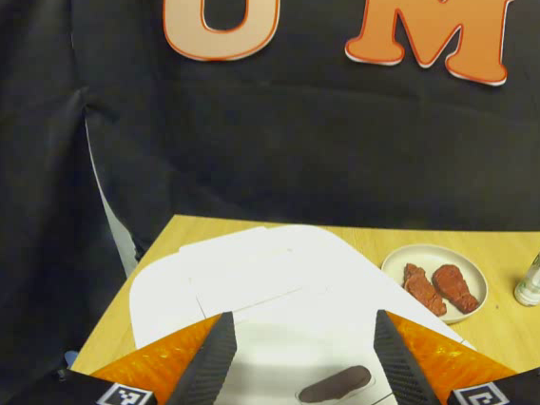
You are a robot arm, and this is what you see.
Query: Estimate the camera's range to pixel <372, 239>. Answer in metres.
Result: about 0.624 metres
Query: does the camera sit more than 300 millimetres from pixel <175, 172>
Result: yep
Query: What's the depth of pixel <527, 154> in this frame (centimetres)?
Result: about 53.0 centimetres
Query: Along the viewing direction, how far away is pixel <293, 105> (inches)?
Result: about 23.8 inches
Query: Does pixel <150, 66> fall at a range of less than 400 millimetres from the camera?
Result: nope
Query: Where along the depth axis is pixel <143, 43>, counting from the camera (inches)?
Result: about 23.8 inches
